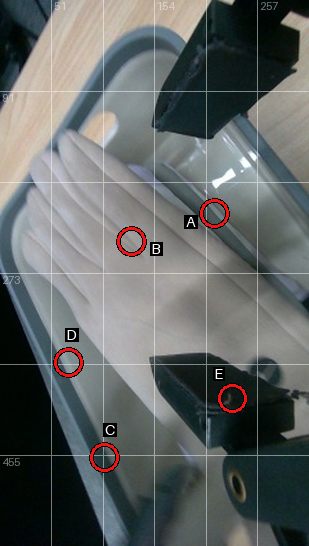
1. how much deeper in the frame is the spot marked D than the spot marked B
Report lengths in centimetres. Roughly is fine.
about 8cm
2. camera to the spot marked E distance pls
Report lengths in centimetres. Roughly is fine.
about 7cm
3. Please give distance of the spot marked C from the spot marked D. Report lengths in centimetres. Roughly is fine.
about 7cm
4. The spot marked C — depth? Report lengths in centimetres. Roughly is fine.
about 19cm
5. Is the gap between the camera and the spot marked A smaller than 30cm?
yes
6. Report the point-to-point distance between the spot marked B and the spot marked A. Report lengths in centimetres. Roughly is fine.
about 9cm
